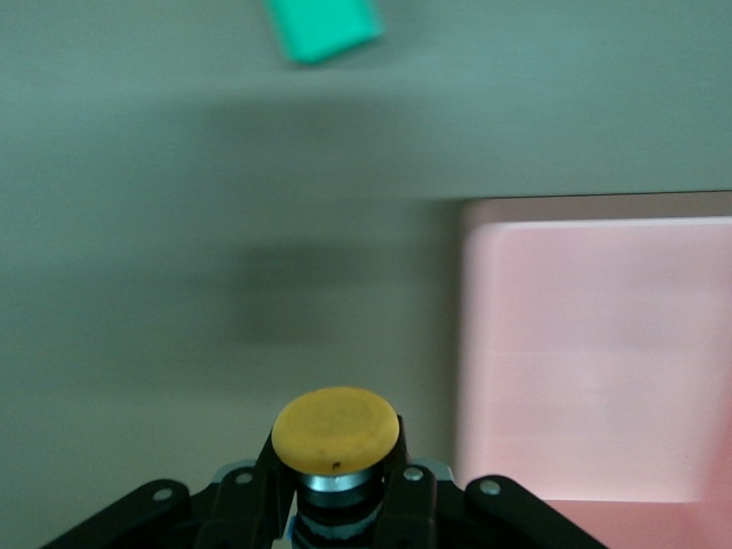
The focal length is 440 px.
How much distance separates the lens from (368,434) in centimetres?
12.5

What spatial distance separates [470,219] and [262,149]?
0.16m

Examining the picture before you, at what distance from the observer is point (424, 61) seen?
0.29 meters

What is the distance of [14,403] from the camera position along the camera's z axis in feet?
1.44

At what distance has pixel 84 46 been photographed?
1.004ft

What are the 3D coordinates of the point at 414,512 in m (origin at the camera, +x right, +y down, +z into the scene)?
(0.010, 0.051, 0.094)

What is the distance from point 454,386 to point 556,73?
254mm

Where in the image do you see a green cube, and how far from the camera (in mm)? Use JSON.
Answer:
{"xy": [323, 25], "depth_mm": 250}

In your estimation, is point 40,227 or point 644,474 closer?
point 40,227

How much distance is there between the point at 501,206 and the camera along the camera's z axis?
0.31 metres

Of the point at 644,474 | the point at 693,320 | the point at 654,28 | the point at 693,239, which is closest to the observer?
the point at 654,28

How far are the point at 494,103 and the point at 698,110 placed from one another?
133mm

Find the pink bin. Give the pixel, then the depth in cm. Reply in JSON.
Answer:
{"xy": [595, 355], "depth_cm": 36.3}

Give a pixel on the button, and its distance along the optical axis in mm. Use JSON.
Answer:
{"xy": [336, 429], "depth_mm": 127}

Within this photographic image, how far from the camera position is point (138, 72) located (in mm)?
310

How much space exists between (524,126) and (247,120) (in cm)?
19.4

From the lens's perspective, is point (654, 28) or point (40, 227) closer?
point (654, 28)

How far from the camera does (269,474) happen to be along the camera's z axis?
0.398 ft

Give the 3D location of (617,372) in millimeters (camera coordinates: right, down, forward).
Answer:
(208, 80, 368)

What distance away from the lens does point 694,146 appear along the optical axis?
0.30 m
